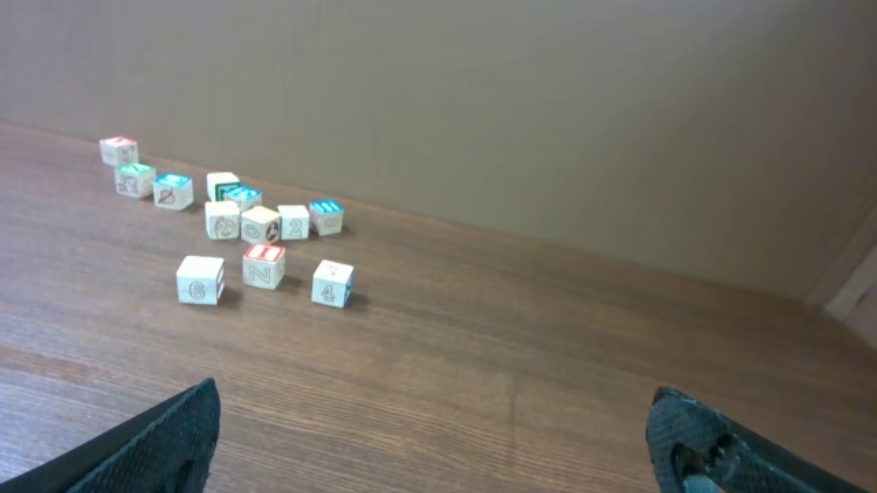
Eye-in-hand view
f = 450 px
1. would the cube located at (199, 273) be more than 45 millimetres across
No
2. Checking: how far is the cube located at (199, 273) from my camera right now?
363 millimetres
